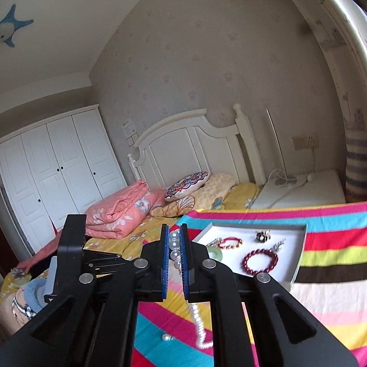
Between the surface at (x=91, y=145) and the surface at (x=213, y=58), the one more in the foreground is the surface at (x=213, y=58).
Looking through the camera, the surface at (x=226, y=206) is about 105 centimeters away.
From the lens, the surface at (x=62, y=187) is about 186 centimeters away.
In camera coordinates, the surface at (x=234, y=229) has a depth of 47 centimeters.
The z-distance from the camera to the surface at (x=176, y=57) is 119 centimeters.
